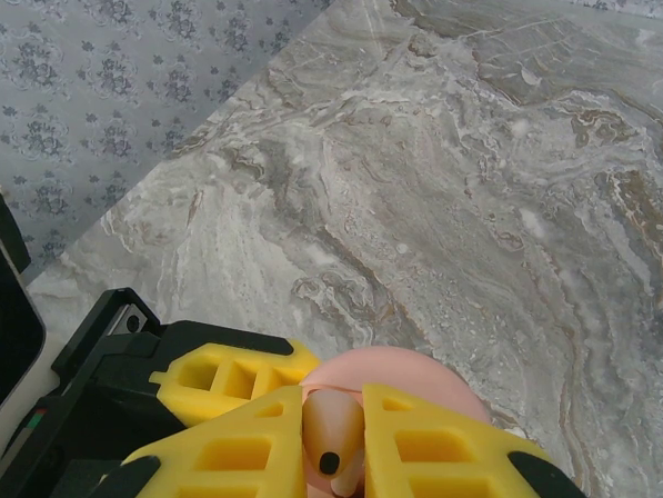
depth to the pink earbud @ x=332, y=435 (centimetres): 8.2
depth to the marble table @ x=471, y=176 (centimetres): 42.0
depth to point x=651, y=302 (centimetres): 31.9
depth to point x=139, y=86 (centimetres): 57.6
